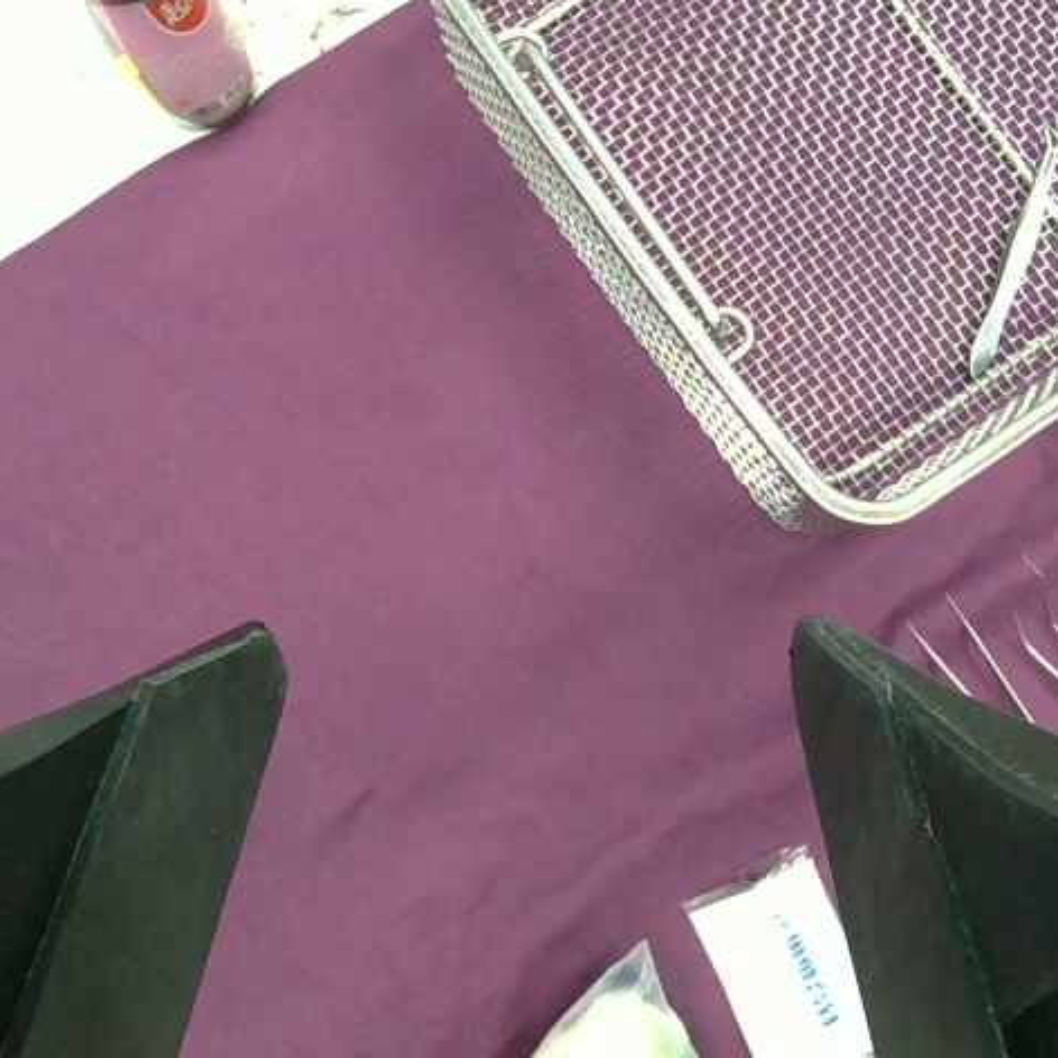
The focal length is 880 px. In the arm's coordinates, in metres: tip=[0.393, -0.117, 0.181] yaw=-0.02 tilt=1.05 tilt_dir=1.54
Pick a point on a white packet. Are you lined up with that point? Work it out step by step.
White packet: pixel (622, 1018)
Going straight down, the gripper lands at: (541, 665)
Error right in the picture ≈ 0.025 m
Error up in the picture ≈ -0.109 m
Picture right, in the arm's axes = (cos(yaw), sin(yaw)) = (cos(-0.02), sin(-0.02)) = (1.000, -0.020)
Picture up, in the arm's axes = (-sin(yaw), cos(yaw)) = (0.020, 1.000)
Move = error right * picture right + error up * picture up = 0.025 * (1.000, -0.020) + (-0.109) * (0.020, 1.000) = (0.023, -0.110) m
Target = tip + move = (0.393, -0.117) + (0.023, -0.110) = (0.416, -0.227) m
Length of the move = sqrt(0.023^2 + (-0.110)^2) = 0.112 m
Lined up (within 0.02 m)? 0.112 >= 0.02, so no
